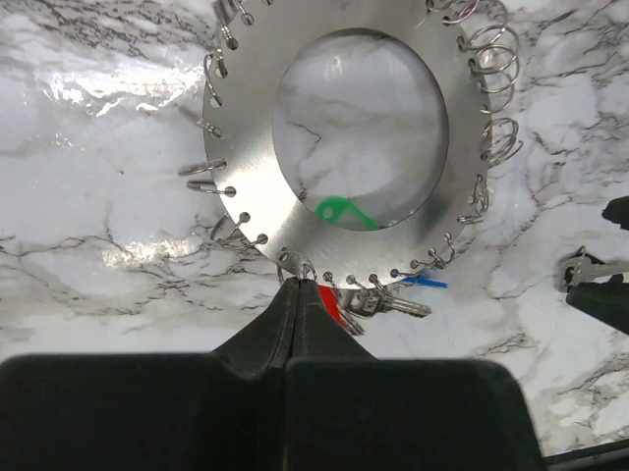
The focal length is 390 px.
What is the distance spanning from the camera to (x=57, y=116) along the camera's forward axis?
161 millimetres

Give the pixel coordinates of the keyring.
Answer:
(241, 147)

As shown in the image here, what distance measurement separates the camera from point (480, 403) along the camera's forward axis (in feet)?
0.101

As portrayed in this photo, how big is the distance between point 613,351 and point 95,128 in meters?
0.351

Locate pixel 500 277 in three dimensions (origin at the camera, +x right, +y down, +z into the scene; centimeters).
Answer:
(11.1, 2.2, 23.2)

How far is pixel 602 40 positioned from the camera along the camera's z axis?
197 mm

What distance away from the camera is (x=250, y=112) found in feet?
0.549

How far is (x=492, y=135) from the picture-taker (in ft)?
0.662

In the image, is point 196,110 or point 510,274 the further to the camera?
point 510,274

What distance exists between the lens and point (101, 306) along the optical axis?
0.191 metres

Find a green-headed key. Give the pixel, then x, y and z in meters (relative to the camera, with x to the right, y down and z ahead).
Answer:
(344, 210), at (0.014, -0.015, 0.199)

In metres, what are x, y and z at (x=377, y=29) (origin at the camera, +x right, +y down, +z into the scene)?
(0.027, -0.094, 0.171)

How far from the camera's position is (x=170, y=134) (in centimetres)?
17.2

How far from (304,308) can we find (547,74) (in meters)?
0.183

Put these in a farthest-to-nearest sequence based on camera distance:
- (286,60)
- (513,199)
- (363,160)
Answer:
(513,199) → (363,160) → (286,60)

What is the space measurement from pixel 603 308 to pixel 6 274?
0.247 meters

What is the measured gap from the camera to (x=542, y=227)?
0.743 ft

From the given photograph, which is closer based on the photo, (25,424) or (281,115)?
(25,424)

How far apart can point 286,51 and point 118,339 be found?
164mm
